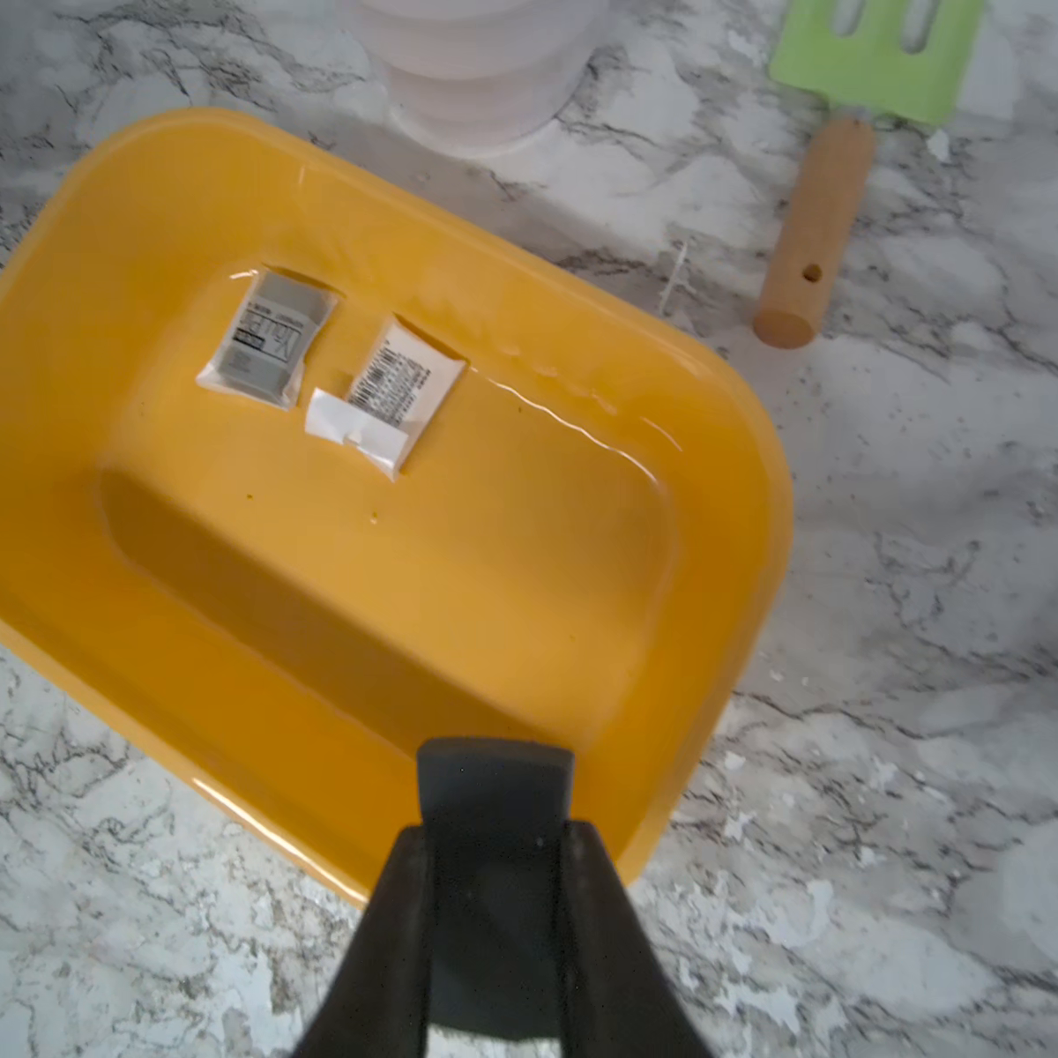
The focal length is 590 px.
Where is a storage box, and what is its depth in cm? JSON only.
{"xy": [15, 511], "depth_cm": 20.1}
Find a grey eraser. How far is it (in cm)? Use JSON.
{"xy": [495, 790], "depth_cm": 9.1}
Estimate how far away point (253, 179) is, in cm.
20.1
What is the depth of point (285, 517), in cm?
23.1
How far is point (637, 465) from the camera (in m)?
0.220
